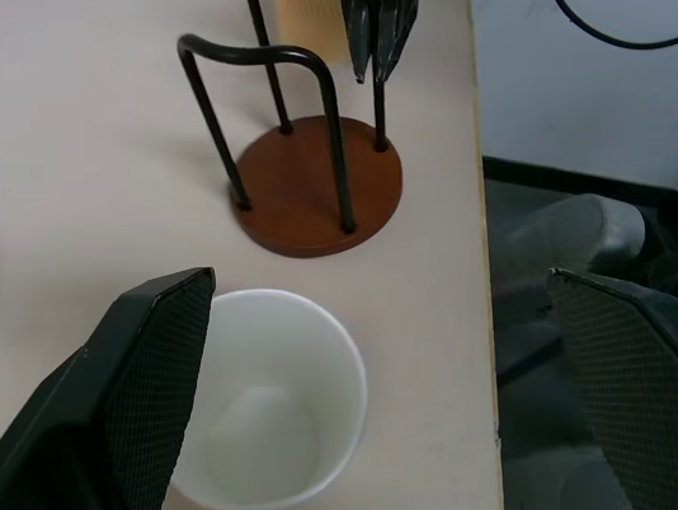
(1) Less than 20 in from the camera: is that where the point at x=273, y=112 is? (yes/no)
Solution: Yes.
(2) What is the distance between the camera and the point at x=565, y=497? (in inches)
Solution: About 14.1 in.
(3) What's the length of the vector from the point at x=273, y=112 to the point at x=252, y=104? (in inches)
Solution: About 0.6 in.
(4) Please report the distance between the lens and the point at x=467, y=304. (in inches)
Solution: About 11.0 in.
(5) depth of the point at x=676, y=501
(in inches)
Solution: About 2.7 in.
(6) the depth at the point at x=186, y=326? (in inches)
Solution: About 3.4 in.
